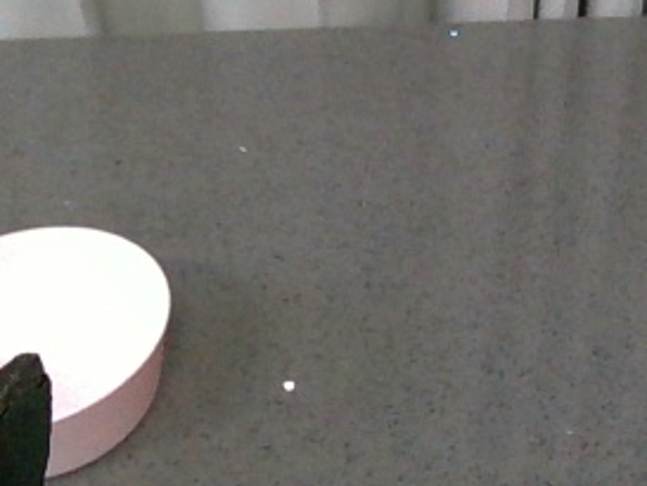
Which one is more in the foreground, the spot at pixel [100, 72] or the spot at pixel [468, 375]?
spot at pixel [468, 375]
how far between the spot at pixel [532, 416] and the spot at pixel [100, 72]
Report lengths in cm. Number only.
41.3
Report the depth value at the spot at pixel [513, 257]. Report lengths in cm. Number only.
48.7
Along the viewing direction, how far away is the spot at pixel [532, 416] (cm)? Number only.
40.1
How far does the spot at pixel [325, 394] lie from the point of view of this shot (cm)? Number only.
41.4
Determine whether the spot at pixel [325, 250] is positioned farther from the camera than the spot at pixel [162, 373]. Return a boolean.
true
